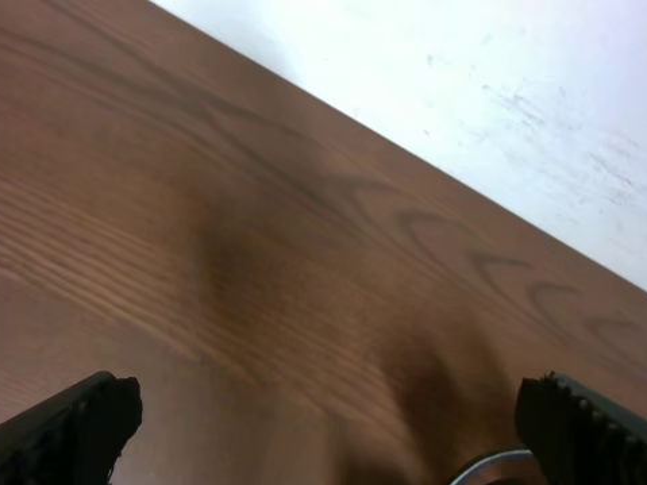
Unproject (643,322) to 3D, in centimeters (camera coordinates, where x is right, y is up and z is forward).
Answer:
(47.9, -11.9, 64.1)

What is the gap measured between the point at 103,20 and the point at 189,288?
32.8 cm

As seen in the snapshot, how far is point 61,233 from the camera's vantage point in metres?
0.404

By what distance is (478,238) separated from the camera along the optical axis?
0.584m

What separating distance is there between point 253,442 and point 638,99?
49.8cm

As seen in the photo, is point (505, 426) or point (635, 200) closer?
point (505, 426)

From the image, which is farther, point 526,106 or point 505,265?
point 505,265

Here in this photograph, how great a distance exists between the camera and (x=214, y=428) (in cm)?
39.1

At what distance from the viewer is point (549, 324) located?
57.2cm

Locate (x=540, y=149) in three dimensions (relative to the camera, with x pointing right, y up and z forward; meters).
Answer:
(0.260, 0.111, 0.518)

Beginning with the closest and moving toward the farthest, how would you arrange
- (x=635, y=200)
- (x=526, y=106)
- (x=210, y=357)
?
1. (x=210, y=357)
2. (x=526, y=106)
3. (x=635, y=200)

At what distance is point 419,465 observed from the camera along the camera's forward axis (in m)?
0.444

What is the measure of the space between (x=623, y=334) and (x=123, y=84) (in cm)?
73.0

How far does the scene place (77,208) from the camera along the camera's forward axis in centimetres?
41.7

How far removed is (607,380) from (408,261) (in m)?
0.323

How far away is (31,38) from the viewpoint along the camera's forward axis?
0.462 m

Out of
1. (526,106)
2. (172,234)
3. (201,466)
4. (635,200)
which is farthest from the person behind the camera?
(635,200)

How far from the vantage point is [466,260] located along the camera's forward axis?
56.2 centimetres

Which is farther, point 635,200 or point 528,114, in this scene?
point 635,200

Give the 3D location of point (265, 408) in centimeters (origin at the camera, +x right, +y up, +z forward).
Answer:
(-5.4, -15.6, 41.2)

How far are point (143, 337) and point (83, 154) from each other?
0.193 m

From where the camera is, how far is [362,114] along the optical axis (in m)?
0.569

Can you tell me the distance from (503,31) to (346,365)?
36.6cm
